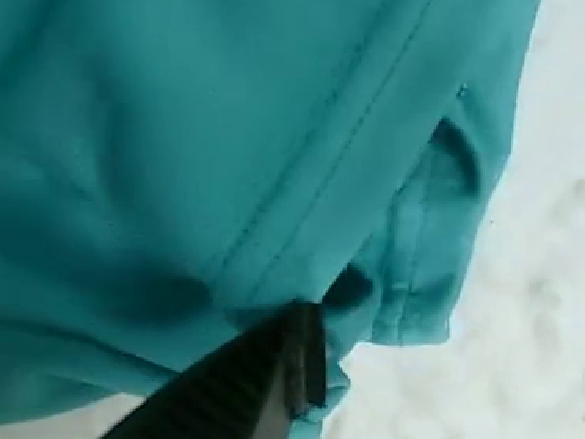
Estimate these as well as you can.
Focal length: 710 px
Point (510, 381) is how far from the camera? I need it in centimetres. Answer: Estimated at 17.8 centimetres.
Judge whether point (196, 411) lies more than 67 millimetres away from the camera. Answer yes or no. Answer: yes
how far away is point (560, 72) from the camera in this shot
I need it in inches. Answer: Depth: 5.9 inches.
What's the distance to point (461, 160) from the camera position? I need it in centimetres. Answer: About 14.5 centimetres from the camera.
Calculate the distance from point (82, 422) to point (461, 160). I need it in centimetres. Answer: They're about 12.4 centimetres apart.
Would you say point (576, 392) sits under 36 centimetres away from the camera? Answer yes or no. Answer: yes
